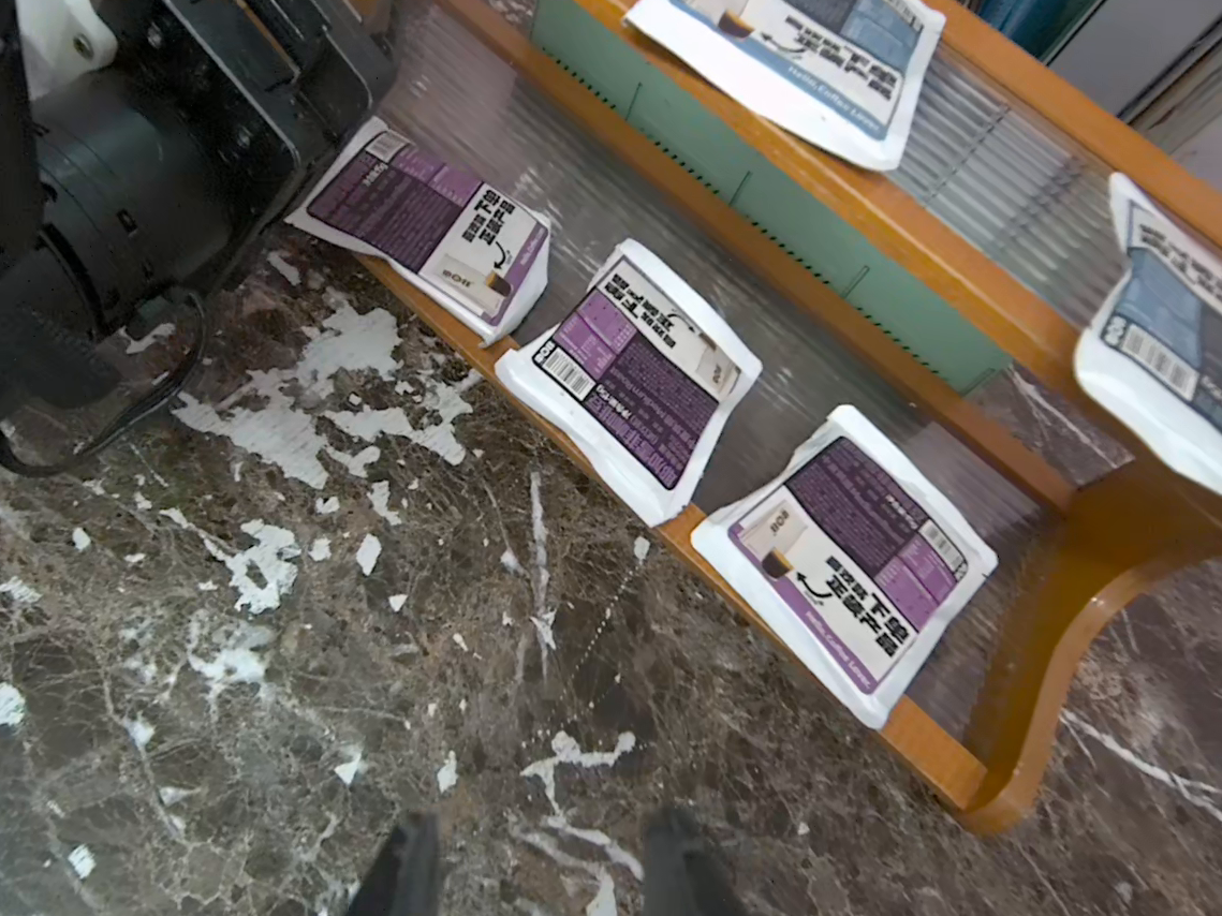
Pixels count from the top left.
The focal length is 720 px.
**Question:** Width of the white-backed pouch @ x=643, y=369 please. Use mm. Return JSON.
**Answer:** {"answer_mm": 84}

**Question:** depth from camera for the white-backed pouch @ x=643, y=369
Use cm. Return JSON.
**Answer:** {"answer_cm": 32}

